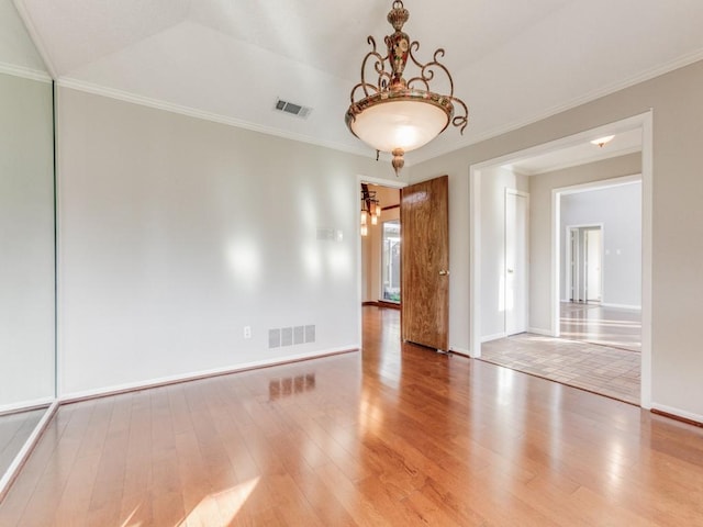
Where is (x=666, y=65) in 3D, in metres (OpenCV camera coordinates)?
(2.37, -1.50, 2.43)

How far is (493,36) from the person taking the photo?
2.62 metres

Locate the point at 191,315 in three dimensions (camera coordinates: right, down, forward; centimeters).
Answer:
(-159, 52, 322)

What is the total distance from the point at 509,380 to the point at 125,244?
3847 millimetres

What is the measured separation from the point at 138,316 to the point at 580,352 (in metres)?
5.07

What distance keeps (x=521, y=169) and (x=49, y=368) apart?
618 cm

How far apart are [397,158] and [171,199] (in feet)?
7.73

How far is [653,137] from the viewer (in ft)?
8.32

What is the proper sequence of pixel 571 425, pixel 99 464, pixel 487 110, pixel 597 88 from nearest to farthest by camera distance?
pixel 99 464
pixel 571 425
pixel 597 88
pixel 487 110

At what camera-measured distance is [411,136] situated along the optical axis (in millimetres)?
1782

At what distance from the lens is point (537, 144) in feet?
10.8

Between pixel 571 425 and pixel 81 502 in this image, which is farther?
pixel 571 425

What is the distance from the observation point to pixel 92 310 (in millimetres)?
2768

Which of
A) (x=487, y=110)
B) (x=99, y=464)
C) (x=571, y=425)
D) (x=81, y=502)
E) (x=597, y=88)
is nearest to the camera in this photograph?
(x=81, y=502)

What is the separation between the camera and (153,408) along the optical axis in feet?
8.52

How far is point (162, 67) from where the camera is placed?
2781 millimetres

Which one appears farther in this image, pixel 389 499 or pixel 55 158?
pixel 55 158

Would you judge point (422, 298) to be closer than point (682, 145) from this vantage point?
No

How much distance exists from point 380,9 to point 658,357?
337cm

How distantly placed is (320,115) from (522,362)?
3.66m

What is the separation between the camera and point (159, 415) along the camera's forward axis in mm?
2490

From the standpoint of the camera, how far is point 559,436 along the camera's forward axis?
2.18m

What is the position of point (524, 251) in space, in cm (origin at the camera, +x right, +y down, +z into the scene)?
(288, -19, 536)
